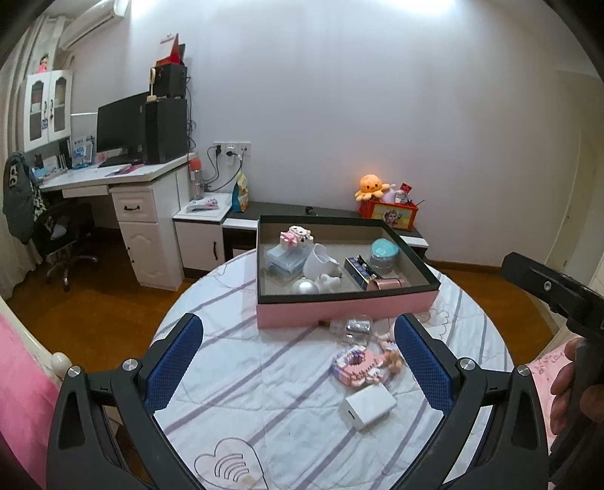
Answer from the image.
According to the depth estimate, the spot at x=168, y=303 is one hundred seventeen centimetres from the camera.
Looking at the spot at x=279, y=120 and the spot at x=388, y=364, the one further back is the spot at x=279, y=120.
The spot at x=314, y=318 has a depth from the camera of twenty-nine centimetres.
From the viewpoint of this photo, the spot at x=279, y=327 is thirty centimetres away.
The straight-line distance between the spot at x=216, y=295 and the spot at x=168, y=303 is one hundred seven centimetres.
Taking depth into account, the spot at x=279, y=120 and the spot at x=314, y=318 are one hundred twenty-six centimetres apart.
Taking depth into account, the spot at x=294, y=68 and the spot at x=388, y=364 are one hundred forty-three centimetres apart.
